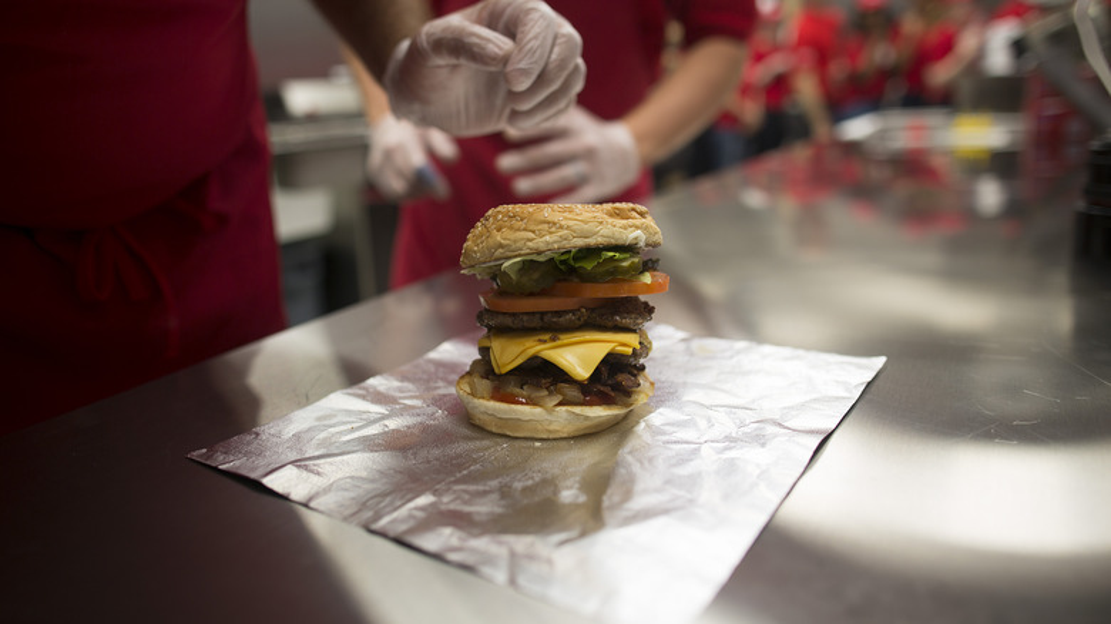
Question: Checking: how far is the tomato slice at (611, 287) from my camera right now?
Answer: 51.2 centimeters

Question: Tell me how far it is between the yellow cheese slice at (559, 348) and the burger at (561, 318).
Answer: 2.1 centimeters

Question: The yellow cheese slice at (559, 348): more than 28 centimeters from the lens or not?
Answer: Yes

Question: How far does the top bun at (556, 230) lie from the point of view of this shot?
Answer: 49.9 centimeters

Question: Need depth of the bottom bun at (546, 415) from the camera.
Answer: 49.0 centimeters

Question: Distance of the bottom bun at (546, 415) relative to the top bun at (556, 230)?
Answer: 9.8 centimeters

